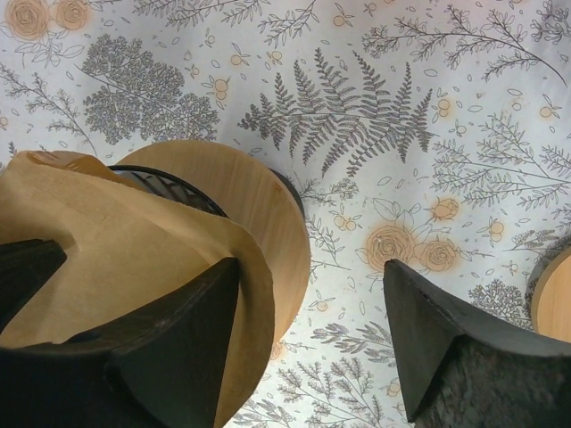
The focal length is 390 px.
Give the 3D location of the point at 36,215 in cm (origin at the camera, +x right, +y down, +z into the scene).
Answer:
(-8.0, 0.0, 12.9)

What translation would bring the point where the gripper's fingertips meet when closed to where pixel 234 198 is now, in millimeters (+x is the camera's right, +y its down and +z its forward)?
(-34, -27, 38)

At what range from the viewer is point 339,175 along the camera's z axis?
31.9cm

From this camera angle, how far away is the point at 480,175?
0.300 meters

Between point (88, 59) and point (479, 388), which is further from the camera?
point (88, 59)

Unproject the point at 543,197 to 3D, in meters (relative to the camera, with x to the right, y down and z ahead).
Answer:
(0.208, -0.013, 0.294)

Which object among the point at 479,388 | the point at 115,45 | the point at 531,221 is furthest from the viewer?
the point at 115,45

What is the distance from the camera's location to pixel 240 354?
0.146m

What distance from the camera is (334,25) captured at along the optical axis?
0.304 metres

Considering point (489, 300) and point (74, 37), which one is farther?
point (74, 37)

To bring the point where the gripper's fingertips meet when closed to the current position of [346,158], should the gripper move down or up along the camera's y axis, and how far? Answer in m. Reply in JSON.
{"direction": "up", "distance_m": 0.066}

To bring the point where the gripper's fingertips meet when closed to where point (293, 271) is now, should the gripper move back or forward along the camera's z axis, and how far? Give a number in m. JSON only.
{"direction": "forward", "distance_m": 0.044}

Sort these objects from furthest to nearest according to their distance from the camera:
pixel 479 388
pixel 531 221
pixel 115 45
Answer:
1. pixel 115 45
2. pixel 531 221
3. pixel 479 388

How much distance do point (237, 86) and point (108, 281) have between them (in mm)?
222

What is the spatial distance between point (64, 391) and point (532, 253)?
1.117 ft

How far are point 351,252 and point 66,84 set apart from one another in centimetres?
28.6

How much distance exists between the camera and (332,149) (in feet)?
1.040

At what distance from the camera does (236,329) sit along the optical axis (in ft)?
0.483

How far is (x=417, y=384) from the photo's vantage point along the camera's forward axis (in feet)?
0.323

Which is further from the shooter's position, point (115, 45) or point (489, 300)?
point (115, 45)

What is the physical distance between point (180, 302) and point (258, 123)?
0.247m

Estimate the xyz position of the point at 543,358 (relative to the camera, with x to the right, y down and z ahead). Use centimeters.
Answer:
(3.1, 1.7, 4.3)

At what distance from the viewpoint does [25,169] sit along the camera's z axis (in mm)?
118

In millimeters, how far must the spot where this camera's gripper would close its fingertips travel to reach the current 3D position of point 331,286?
192

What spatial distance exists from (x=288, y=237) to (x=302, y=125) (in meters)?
0.157

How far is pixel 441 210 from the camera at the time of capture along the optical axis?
30.9 cm

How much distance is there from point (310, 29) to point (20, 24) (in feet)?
0.819
